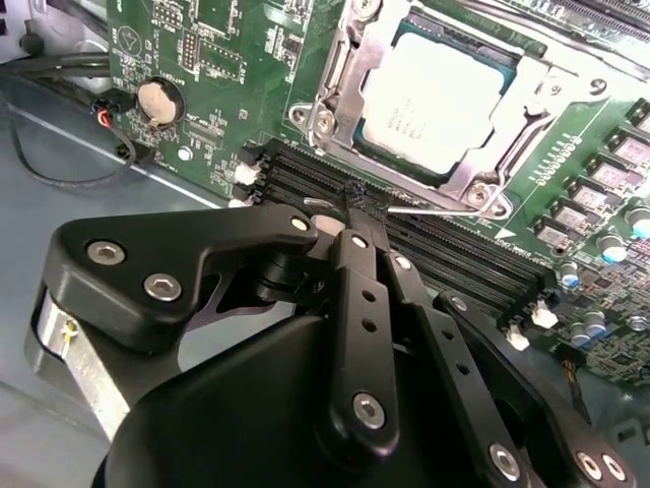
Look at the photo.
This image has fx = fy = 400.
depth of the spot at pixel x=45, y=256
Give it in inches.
6.5 in
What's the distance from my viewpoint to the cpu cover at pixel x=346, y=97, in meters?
0.155 m
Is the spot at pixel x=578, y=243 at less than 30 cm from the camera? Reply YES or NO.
YES
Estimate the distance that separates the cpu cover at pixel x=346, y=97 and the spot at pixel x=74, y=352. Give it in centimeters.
12.5 cm
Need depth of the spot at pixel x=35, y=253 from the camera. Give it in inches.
6.5 in
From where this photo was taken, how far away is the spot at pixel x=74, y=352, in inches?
2.8 in
